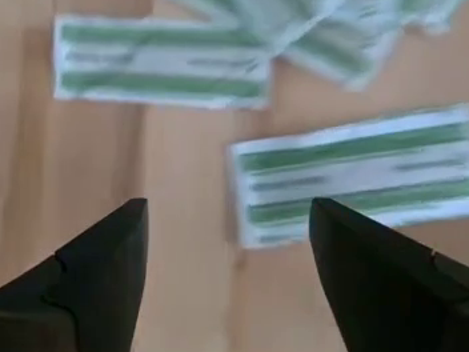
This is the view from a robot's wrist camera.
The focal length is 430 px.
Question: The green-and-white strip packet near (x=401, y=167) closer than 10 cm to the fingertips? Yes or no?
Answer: yes

